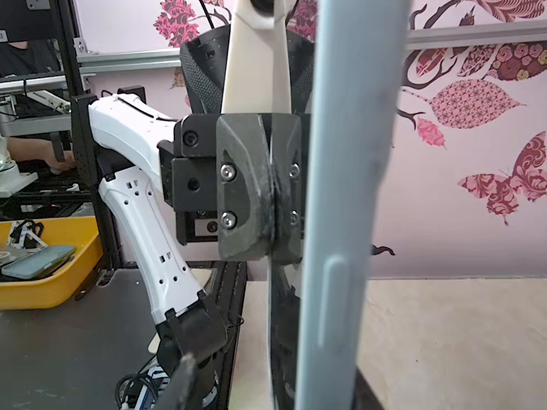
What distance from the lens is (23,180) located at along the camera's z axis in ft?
3.911

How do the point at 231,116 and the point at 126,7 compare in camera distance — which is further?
the point at 126,7

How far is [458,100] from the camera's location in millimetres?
698

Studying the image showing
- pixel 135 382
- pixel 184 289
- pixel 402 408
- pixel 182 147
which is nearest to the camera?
pixel 182 147

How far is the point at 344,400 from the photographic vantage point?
2.84 inches

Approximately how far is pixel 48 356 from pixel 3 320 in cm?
15.8

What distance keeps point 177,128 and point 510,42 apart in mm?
684

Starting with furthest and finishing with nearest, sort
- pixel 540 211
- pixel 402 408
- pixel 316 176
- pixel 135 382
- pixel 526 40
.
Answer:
1. pixel 540 211
2. pixel 526 40
3. pixel 135 382
4. pixel 402 408
5. pixel 316 176

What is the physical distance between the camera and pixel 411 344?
63.9 centimetres

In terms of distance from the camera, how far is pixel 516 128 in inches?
28.26

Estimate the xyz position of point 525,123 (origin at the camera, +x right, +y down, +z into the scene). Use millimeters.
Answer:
(481, -148, 713)

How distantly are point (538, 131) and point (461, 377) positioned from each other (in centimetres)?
45.8

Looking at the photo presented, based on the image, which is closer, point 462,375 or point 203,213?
point 203,213

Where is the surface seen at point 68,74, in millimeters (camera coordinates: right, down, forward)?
(-383, -229, 660)

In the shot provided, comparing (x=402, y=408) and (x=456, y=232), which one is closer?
(x=402, y=408)

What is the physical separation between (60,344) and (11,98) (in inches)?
19.68

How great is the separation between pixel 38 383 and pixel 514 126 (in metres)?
0.923

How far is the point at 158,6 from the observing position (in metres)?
0.639

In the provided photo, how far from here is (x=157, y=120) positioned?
1.404ft

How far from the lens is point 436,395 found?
55.9cm

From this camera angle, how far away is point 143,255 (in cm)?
48.4

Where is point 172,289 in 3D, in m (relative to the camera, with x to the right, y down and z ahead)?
(-0.130, 0.099, 0.484)

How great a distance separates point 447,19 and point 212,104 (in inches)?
22.61
